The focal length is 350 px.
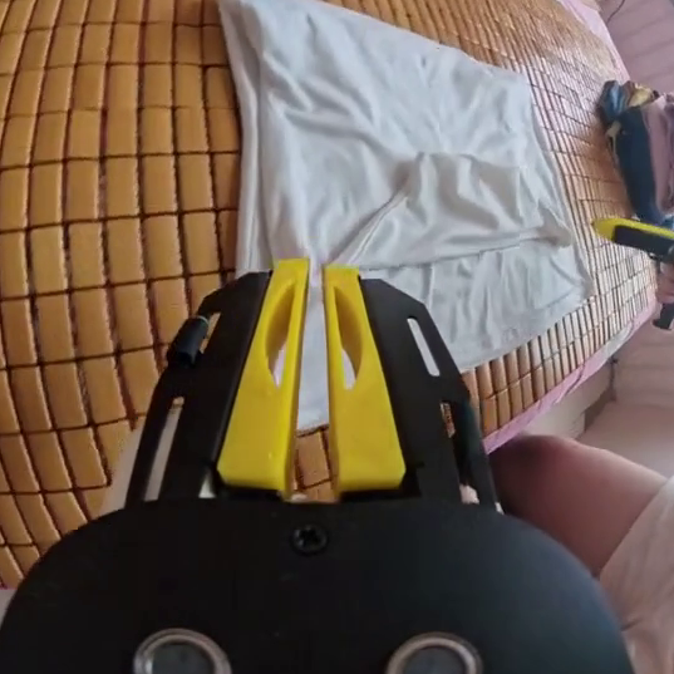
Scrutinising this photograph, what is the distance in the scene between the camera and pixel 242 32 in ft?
0.72

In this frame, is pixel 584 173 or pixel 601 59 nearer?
pixel 584 173

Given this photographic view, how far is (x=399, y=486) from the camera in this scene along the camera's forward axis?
0.07m

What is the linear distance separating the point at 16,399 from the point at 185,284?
0.15m

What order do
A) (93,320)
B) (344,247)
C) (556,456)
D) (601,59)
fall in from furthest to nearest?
(601,59) → (556,456) → (344,247) → (93,320)

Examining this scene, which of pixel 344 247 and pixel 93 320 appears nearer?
pixel 93 320

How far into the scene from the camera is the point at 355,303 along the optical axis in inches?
4.06

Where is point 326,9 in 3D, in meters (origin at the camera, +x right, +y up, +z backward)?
(-0.007, 0.334, -0.262)

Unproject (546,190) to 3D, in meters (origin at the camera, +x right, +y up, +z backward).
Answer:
(0.317, 0.203, -0.444)

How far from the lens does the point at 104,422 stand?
8.25 inches

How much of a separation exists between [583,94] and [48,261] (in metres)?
1.01

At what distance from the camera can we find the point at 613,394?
2.07 metres

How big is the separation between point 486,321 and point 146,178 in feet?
1.17

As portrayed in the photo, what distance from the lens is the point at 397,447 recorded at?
0.07 metres

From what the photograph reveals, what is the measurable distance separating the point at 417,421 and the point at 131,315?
20.9cm

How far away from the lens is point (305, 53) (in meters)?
0.26

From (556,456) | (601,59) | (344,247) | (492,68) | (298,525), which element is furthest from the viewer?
(601,59)

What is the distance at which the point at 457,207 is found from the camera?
13.73 inches

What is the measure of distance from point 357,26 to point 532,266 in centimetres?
36.7

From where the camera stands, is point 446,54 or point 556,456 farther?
point 556,456

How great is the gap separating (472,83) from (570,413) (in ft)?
6.59

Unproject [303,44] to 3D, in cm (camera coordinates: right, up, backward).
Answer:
(-3.0, 26.8, -25.4)

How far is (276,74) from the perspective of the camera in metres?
0.24
